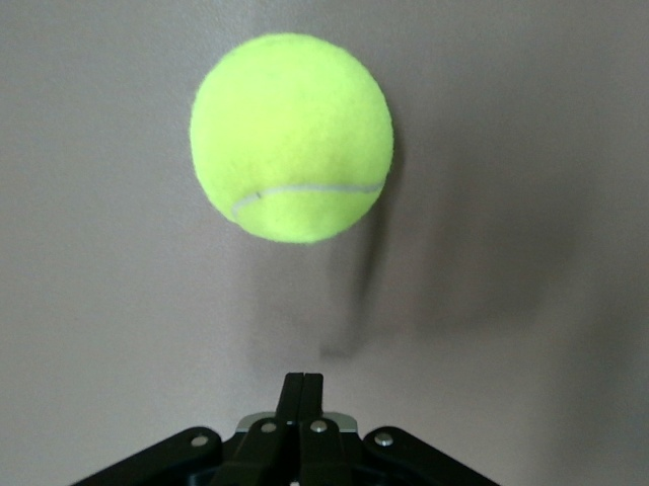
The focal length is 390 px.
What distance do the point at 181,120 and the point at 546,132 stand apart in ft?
0.449

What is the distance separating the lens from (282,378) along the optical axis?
7.12 inches

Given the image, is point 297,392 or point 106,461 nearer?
point 297,392

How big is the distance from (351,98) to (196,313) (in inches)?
4.41

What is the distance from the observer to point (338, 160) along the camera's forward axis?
4.83 inches

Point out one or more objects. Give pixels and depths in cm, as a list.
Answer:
- yellow-green tennis ball (291, 138): 11.9 cm

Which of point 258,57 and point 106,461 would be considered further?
point 106,461

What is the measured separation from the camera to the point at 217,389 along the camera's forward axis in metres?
0.184

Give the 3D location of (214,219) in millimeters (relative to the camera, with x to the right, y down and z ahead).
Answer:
(-46, -11, 159)

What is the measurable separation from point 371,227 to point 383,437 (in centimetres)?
7.9

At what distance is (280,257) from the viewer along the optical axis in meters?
0.163

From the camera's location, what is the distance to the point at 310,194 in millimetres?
125

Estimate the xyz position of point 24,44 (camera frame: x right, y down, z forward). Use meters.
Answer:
(-0.110, -0.074, 0.142)

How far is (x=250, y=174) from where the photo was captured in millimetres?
123

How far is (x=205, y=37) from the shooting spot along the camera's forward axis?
0.139 metres

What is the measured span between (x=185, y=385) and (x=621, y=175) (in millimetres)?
205

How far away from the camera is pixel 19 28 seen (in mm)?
141
